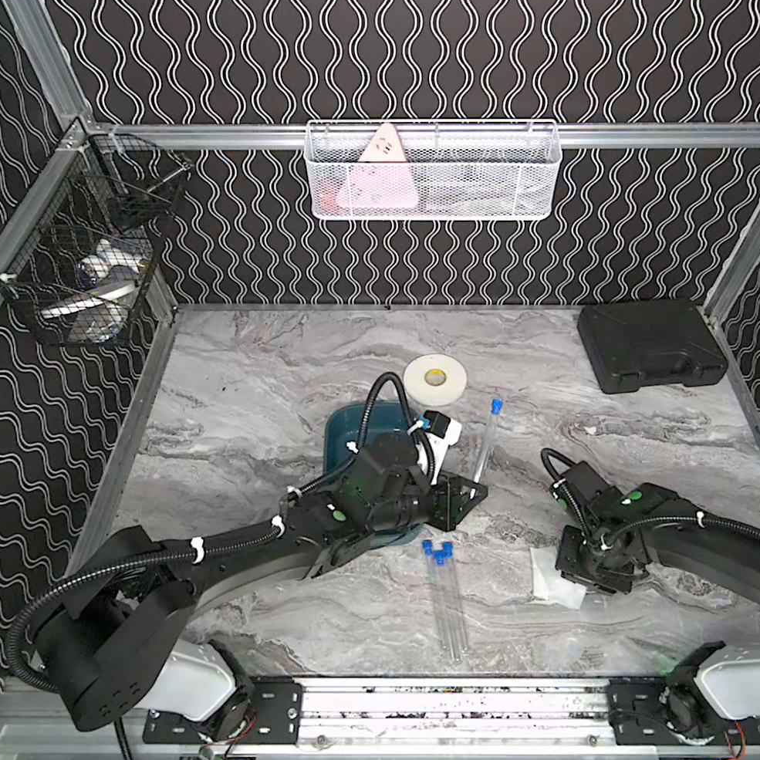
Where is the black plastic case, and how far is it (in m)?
(633, 344), 1.110 m
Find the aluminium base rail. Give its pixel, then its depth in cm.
(228, 711), 65.1 cm
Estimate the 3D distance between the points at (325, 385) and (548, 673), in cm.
61.3
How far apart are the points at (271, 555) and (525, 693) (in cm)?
46.3
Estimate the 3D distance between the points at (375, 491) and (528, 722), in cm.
40.2
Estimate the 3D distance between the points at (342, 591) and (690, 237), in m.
0.92
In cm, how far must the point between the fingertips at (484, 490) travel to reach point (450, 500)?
10.8
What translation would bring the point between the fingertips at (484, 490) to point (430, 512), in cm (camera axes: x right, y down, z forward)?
-7.7, 1.1, -8.2
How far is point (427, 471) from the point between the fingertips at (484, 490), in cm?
13.8
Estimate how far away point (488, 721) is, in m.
0.76
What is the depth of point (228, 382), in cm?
111.1
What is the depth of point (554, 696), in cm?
78.3
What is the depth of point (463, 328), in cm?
119.4
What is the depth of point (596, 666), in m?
0.80
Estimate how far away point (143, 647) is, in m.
0.42
